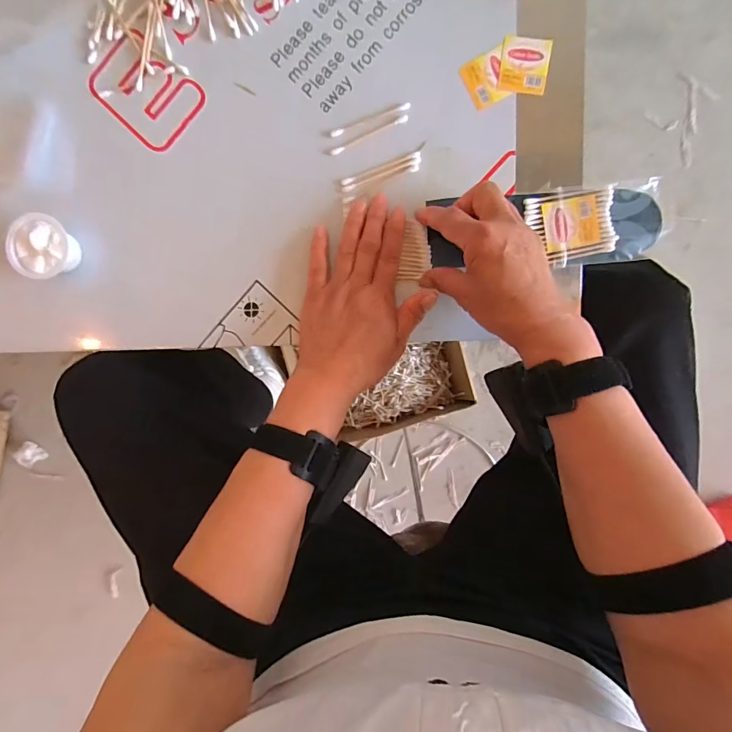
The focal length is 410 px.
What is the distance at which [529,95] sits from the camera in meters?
0.347

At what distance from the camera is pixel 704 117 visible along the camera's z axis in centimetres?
75.6

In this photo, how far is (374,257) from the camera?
346 millimetres

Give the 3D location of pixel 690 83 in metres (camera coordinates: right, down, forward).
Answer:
(0.597, -0.520, 0.752)

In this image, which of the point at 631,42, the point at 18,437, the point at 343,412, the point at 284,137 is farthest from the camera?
the point at 18,437

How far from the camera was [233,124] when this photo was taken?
360mm

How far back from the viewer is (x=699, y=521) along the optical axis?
220 millimetres

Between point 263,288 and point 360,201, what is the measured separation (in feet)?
0.380

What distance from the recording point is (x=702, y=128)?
760 millimetres

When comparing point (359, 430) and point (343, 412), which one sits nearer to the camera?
point (343, 412)

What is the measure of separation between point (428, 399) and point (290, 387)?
0.503m

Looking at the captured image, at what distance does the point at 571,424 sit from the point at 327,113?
0.320 metres

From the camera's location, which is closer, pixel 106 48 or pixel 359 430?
pixel 106 48

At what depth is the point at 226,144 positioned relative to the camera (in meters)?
0.363

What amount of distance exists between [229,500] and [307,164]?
0.285 meters

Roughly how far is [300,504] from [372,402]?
49.0 cm

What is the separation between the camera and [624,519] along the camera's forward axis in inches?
9.31

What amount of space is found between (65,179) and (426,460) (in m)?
0.708

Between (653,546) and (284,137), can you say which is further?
(284,137)

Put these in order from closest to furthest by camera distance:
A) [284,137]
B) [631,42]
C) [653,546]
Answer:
[653,546] → [284,137] → [631,42]

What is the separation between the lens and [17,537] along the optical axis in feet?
3.028

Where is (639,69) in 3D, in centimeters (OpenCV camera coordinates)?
(51.0, -55.3, 76.3)

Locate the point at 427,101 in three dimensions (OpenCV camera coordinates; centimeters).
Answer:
(5.2, -22.5, 34.9)
